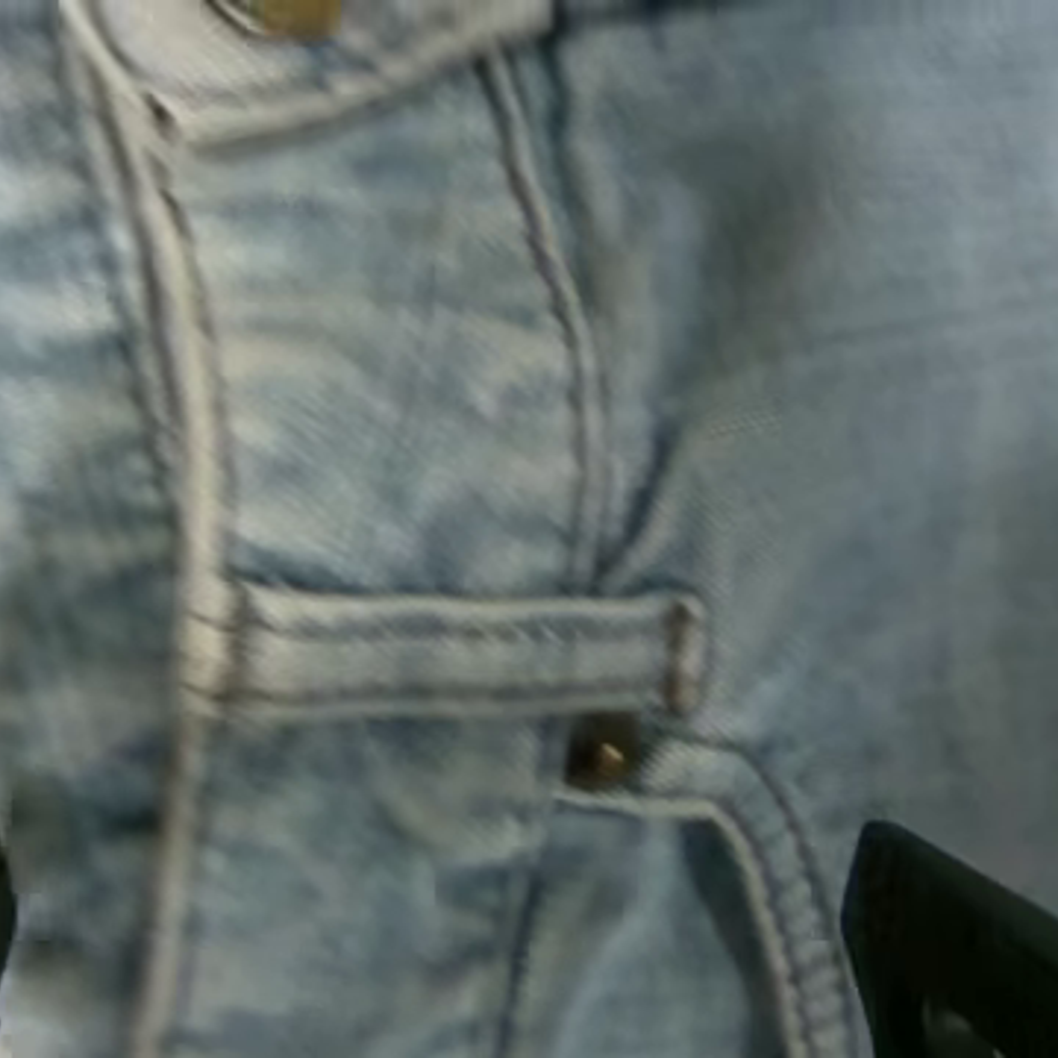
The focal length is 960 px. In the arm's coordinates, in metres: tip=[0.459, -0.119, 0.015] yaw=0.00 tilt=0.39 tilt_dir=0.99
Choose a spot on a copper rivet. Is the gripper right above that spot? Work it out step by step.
Copper rivet: pixel (603, 753)
Going straight down, the gripper lands at: (390, 787)
Gap right in the picture: about 0.027 m
Gap up in the picture: about 0.002 m
Picture right, in the arm's axes = (cos(yaw), sin(yaw)) = (cos(0.00), sin(0.00)) = (1.000, 0.000)
Picture up, in the arm's axes = (-sin(yaw), cos(yaw)) = (0.000, 1.000)
Move = gap right * picture right + gap up * picture up = 0.027 * (1.000, 0.000) + 0.002 * (0.000, 1.000) = (0.027, 0.002) m
New position = tip + move = (0.459, -0.119) + (0.027, 0.002) = (0.486, -0.117) m
Distance to move = sqrt(0.027^2 + 0.002^2) = 0.027 m
Lined up (within 0.02 m)? 0.027 >= 0.02, so no
